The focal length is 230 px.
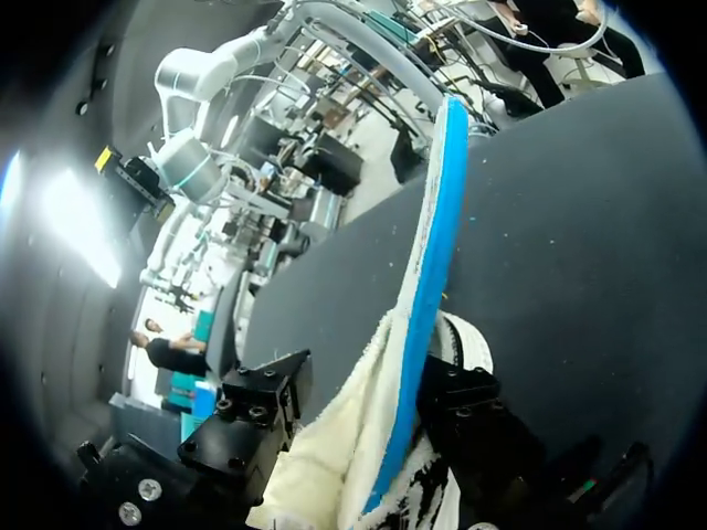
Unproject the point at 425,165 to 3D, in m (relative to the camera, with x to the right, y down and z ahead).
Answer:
(0.292, -0.472, 0.934)

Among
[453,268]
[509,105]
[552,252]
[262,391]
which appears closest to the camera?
[262,391]

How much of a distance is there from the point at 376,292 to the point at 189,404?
1.923m

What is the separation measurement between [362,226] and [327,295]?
107 millimetres

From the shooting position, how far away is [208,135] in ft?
10.426

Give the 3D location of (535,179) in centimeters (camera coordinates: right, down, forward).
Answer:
(14.3, -7.5, 14.0)

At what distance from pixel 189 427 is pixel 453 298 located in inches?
21.96

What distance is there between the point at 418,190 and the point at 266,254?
3.117m

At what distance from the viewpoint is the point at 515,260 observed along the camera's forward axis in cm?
14.0

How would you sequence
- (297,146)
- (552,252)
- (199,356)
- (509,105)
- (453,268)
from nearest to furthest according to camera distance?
1. (552,252)
2. (453,268)
3. (509,105)
4. (199,356)
5. (297,146)

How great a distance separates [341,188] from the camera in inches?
85.21

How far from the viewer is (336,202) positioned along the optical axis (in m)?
2.120

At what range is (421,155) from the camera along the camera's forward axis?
987 mm

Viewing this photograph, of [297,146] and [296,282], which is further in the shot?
[297,146]

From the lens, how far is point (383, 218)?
0.936 ft

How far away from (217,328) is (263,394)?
5.733 ft

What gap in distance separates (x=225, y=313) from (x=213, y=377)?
18.38 inches

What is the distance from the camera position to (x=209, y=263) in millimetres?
3506

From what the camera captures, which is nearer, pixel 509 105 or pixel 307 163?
pixel 509 105

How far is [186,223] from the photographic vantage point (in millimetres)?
1510

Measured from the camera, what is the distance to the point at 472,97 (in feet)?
3.980

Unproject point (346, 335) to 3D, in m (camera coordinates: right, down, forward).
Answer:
(-0.016, 0.072, 0.258)

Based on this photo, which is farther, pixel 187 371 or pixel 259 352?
pixel 187 371
